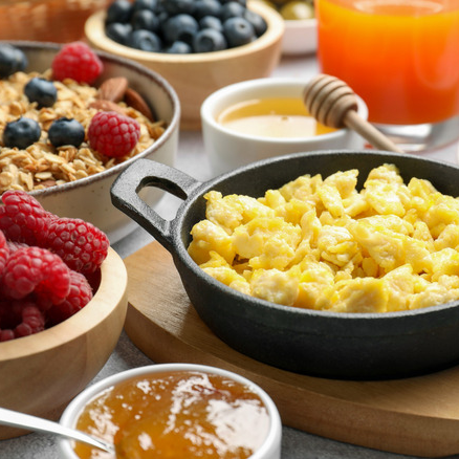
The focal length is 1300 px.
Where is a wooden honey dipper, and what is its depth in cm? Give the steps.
Pixel: (342, 110)
Edges: (307, 83), (402, 152)
Apparent size = √((402 − 307)² + (152 − 83)²) = 117 px
Actual size ≈ 5.9 cm
Depth = focal length × actual size ÷ apparent size = 1300 × 5.9 ÷ 117 = 65.6 cm
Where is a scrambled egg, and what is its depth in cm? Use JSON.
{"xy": [354, 243], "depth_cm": 52.2}
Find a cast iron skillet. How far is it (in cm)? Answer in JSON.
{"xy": [358, 331], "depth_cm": 47.8}
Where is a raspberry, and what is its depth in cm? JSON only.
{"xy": [20, 217], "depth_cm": 50.0}
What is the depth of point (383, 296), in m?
0.487
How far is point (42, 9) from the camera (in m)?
0.778
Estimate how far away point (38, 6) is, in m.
0.774
